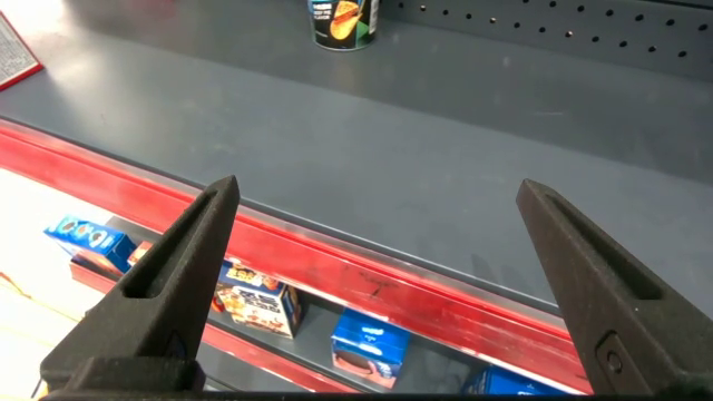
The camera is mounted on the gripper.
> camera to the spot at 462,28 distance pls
39.7 centimeters
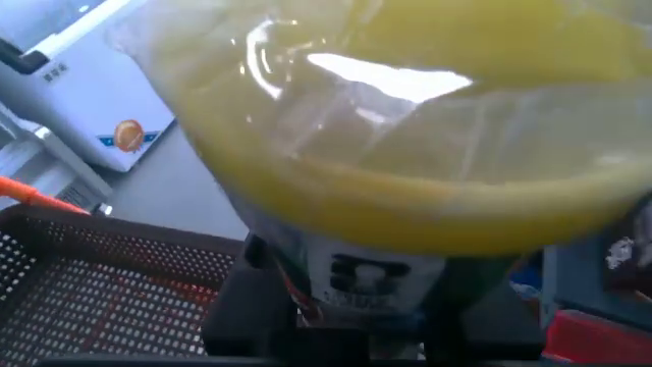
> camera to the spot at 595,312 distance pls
23.3 centimeters
